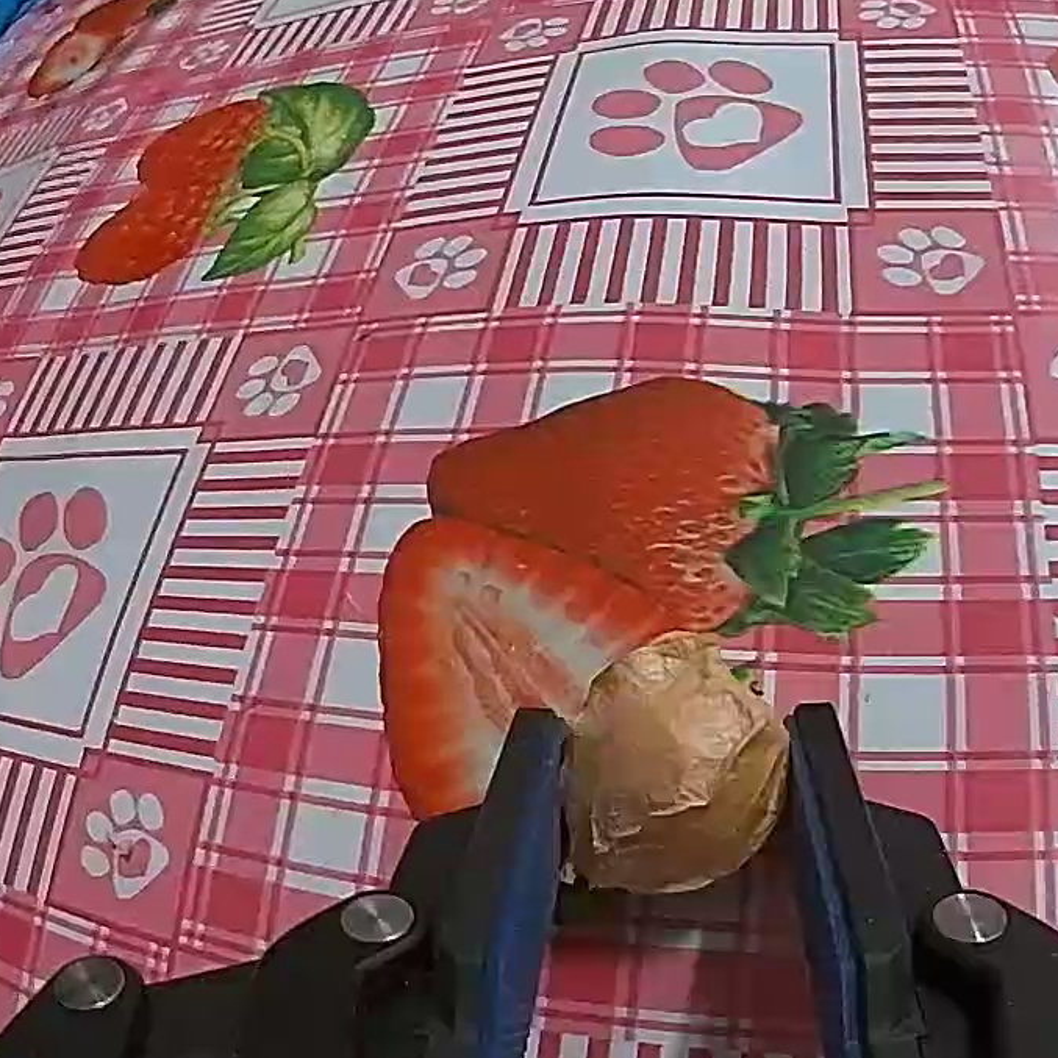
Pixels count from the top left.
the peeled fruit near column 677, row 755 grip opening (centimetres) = 2.4
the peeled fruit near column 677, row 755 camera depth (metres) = 0.098
